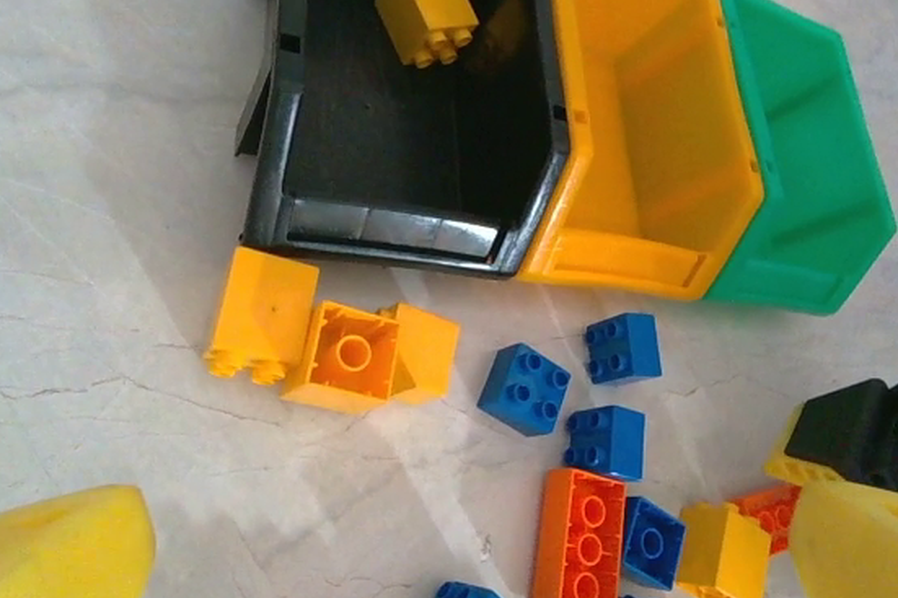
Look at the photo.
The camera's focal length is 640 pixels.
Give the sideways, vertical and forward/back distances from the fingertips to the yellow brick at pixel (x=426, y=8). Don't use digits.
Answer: Left: one inch; up: two inches; forward: ten inches
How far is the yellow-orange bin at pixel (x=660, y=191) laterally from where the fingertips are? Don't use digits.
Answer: Right: four inches
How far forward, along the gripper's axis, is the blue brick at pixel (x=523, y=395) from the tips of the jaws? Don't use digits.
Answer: Seven inches
